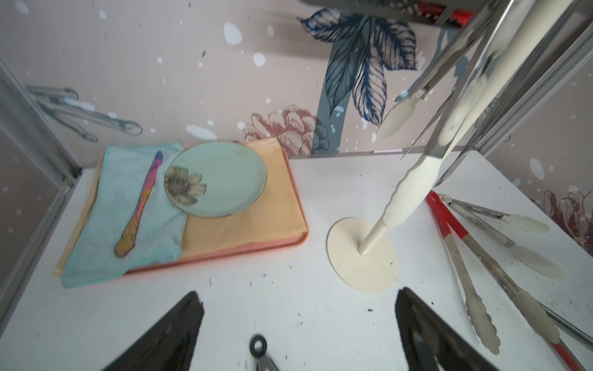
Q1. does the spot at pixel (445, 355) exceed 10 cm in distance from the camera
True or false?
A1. False.

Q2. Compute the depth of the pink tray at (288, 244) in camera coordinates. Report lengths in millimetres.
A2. About 383 mm.

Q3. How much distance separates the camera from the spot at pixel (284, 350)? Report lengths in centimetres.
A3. About 29.1 cm.

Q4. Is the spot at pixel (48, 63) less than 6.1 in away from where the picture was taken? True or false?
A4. False.

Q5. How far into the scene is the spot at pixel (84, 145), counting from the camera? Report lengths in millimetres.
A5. About 423 mm.

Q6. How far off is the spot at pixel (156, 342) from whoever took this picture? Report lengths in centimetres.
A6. About 6.8 cm.

